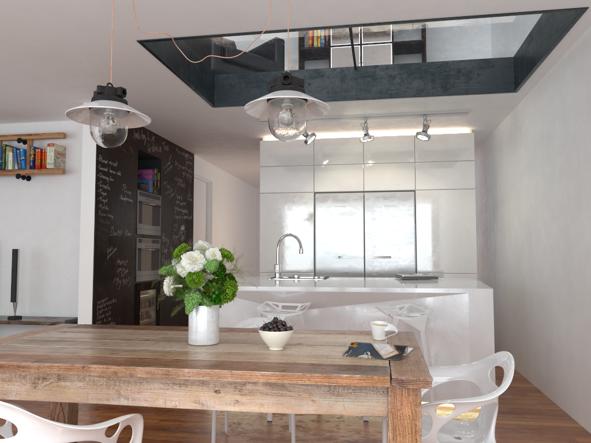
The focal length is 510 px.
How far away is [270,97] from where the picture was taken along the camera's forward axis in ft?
6.72

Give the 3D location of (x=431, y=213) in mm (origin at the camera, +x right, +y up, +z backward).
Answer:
(1496, 85, -5608)

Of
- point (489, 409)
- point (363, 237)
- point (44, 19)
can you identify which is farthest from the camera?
point (363, 237)

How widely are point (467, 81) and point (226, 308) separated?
2812 mm

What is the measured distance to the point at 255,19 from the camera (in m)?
3.03

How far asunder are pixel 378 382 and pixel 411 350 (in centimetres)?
46

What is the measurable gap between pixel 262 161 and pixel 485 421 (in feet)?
14.1

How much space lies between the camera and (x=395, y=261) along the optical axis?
222 inches

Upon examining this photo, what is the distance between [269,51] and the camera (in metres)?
4.27

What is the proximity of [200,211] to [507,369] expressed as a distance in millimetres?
6069

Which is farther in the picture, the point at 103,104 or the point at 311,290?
the point at 311,290

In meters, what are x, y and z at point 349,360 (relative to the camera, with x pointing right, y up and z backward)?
(0.19, -0.50, -1.85)

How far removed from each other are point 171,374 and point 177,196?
497 cm

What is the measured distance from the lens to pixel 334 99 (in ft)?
15.2

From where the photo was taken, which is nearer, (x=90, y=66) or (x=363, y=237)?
(x=90, y=66)

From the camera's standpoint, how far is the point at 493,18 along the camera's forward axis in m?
3.68

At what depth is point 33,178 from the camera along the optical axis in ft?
17.5

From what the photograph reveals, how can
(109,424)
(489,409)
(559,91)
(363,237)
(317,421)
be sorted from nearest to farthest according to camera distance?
1. (109,424)
2. (489,409)
3. (317,421)
4. (559,91)
5. (363,237)

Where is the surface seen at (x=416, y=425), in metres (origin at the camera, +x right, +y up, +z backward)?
(0.38, -0.65, -1.62)

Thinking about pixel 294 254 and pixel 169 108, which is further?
pixel 294 254

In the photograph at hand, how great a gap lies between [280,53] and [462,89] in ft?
5.27

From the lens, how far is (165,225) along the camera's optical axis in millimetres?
6134

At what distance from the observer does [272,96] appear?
2047mm
